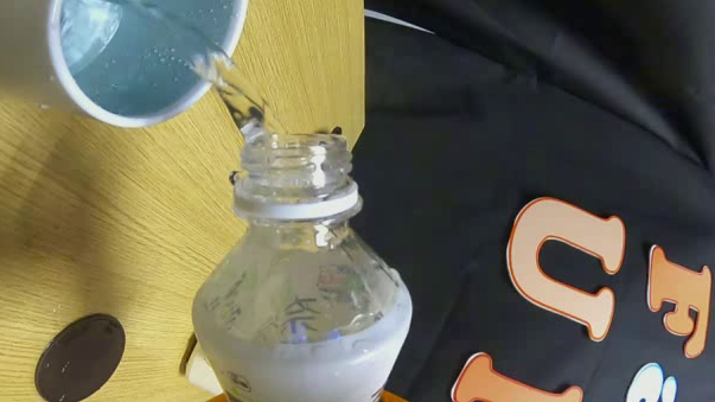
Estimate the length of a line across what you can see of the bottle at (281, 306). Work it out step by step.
Real size ~ 5.4 cm
Opposite edges: (195, 296), (411, 322)
Size in the image = sqrt((411 - 195)**2 + (322 - 296)**2) = 218 px
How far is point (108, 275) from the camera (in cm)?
26.9
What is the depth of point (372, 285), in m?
0.09
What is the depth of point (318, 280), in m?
0.09
